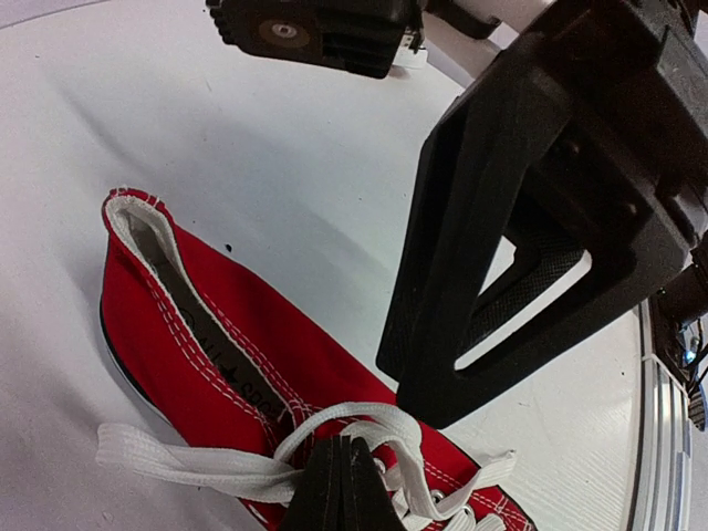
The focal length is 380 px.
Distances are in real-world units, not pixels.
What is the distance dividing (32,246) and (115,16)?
0.304m

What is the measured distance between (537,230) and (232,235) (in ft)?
0.500

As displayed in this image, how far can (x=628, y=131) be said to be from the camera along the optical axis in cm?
6.7

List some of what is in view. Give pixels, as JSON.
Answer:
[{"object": "white lace", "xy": [187, 462]}]

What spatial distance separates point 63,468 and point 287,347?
105 millimetres

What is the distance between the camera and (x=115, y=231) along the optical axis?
0.095 m

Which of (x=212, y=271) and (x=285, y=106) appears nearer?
(x=212, y=271)

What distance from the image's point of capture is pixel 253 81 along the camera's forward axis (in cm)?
29.6

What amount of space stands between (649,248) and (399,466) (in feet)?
0.307

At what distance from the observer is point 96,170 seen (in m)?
0.184

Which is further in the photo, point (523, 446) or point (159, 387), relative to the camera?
point (523, 446)

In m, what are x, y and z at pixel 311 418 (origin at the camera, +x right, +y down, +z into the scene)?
(-0.009, 0.045, 0.098)

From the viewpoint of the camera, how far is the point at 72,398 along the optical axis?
0.118 metres

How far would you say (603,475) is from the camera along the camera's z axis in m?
0.195

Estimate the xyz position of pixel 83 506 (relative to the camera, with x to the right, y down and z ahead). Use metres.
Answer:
(-0.099, 0.093, 0.097)

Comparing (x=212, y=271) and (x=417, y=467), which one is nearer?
(x=417, y=467)

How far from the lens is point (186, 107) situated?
0.800 ft

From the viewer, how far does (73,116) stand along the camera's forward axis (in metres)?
0.199
